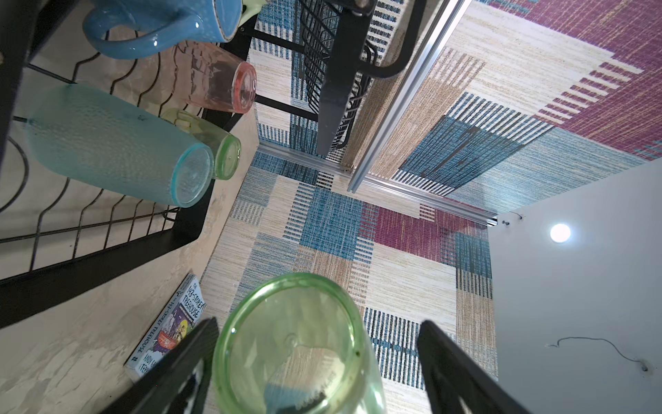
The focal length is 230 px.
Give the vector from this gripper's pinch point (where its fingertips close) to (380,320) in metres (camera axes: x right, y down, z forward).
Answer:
(0.190, 0.300, 0.630)

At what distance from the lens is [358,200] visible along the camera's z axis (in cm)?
87.0

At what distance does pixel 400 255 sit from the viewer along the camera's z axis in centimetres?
81.0

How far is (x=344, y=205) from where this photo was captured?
858 mm

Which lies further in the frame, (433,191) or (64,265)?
(433,191)

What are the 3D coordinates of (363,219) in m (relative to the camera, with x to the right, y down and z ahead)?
(0.157, 0.064, 0.845)

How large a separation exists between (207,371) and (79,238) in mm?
296

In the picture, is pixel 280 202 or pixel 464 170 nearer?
pixel 464 170

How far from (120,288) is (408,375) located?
0.741m

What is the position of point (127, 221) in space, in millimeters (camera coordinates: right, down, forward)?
(-274, 27, 329)

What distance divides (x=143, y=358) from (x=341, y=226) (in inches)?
23.57

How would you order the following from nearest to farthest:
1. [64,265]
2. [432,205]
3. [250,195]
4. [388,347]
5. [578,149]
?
[64,265]
[578,149]
[388,347]
[250,195]
[432,205]

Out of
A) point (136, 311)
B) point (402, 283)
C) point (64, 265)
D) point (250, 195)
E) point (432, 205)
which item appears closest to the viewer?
point (64, 265)

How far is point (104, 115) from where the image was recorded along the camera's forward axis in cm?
18.4

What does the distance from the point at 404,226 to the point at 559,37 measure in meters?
0.587

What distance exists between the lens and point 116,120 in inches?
7.28

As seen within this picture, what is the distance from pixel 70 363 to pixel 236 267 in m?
0.440

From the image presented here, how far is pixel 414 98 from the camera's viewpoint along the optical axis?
0.562m

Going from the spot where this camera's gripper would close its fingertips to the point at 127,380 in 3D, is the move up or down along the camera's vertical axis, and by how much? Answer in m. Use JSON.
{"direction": "down", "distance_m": 0.273}

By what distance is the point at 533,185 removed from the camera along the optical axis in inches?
26.63

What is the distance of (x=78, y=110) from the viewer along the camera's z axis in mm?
181

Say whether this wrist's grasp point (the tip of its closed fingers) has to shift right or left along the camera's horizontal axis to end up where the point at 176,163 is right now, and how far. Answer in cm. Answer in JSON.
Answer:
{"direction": "left", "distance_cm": 11.7}

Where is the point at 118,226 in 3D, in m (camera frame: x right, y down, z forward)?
(-0.275, 0.032, 0.316)

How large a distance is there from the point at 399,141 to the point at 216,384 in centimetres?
71.0

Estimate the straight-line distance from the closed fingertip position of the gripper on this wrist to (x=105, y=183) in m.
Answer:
0.204

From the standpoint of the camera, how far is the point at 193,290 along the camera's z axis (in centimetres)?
58.5

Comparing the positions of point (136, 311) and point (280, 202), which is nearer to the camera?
point (136, 311)
